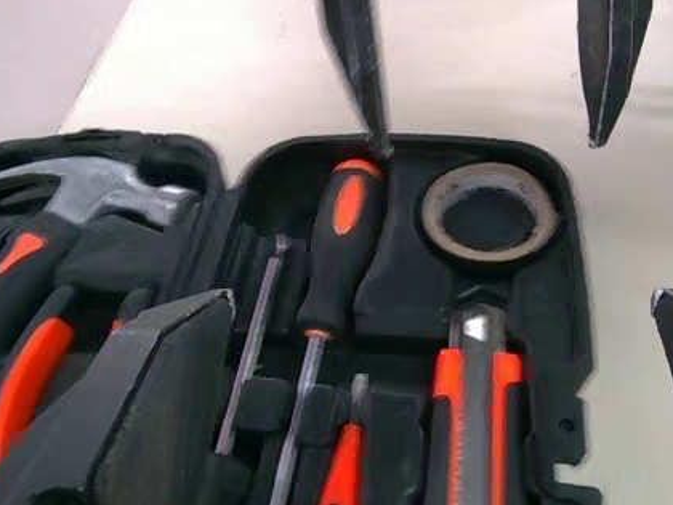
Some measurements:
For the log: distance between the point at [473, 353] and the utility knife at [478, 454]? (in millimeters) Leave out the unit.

36

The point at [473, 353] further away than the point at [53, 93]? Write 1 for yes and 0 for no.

0

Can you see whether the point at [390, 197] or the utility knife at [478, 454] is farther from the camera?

point at [390, 197]

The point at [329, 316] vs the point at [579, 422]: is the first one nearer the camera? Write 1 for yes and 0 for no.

0

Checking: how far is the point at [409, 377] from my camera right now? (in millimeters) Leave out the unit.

220

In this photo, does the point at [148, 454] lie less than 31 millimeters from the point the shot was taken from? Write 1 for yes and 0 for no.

0

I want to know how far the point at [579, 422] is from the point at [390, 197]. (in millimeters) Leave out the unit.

118

